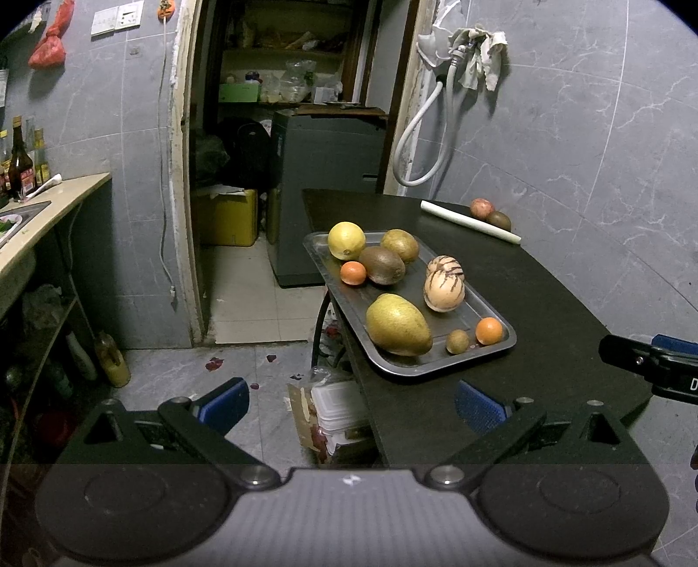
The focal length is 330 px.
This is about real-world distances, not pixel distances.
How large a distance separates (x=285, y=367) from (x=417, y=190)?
33.40 inches

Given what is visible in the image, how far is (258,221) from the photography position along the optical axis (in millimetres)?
2002

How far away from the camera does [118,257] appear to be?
2.991 feet

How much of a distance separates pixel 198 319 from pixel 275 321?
1.228 feet

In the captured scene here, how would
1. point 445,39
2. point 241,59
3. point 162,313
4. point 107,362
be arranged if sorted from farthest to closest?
point 241,59
point 162,313
point 107,362
point 445,39

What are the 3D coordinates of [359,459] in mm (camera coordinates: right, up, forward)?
(8, -410, 794)

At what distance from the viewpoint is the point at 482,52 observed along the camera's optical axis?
0.62 meters

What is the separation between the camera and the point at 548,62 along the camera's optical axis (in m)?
0.49

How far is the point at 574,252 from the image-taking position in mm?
546

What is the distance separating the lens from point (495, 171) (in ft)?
2.48

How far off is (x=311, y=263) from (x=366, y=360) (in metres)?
1.36

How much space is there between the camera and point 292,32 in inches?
60.07

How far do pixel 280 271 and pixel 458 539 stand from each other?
64.70 inches

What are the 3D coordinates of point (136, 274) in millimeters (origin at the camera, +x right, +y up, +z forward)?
(-798, 111, 979)

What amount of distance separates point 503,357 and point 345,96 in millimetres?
2083

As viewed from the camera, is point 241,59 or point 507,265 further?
point 241,59

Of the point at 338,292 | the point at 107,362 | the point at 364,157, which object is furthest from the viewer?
the point at 364,157

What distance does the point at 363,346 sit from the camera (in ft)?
1.06

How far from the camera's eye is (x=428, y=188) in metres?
1.08

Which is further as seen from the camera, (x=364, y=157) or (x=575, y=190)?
(x=364, y=157)

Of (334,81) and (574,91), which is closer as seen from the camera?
(574,91)

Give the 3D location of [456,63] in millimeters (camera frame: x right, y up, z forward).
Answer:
(278, 674, 682)

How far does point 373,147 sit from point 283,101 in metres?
0.97
